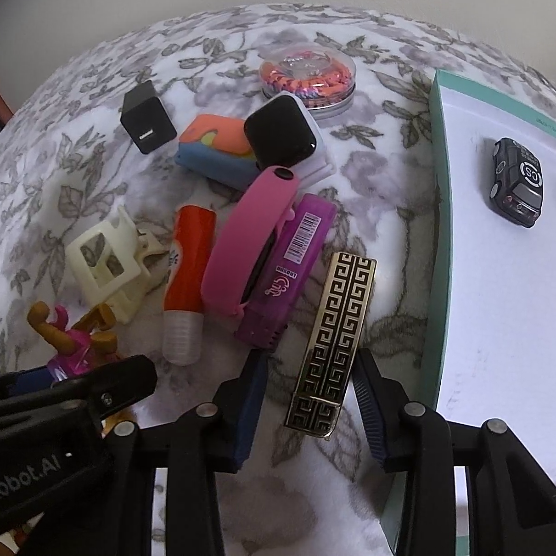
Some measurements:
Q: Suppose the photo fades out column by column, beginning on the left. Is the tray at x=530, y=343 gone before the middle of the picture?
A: No.
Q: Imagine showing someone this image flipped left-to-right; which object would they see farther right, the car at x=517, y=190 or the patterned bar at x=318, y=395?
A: The patterned bar.
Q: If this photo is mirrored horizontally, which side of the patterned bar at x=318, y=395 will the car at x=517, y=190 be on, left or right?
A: Left.
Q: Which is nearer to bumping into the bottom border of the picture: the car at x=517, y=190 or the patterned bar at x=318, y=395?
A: The patterned bar.
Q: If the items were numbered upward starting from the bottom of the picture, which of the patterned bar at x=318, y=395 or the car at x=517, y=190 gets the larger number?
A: The car.
